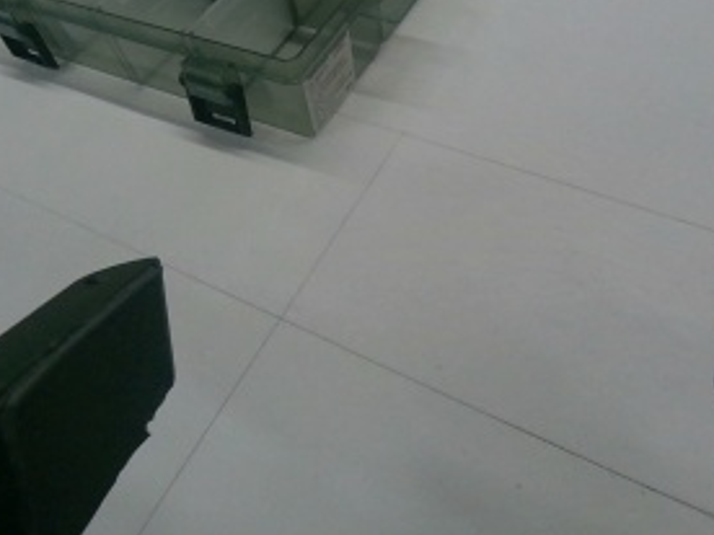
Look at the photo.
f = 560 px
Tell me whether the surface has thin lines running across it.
Yes, it does.
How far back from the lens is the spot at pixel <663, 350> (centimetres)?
17.0 cm.
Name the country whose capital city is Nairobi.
Kenya
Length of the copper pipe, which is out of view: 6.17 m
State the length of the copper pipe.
The copper pipe is 6.17 m long.
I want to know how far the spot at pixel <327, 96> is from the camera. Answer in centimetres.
22.6 cm.
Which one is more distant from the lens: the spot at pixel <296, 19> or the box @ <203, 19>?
The spot at pixel <296, 19>.
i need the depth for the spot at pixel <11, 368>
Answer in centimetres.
6.3 cm.
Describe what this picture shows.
A translucent, greenish-grey plastic case with dark latches sits at the top of a pale surface crossed by thin lines, with a dark gripper part at the lower left.
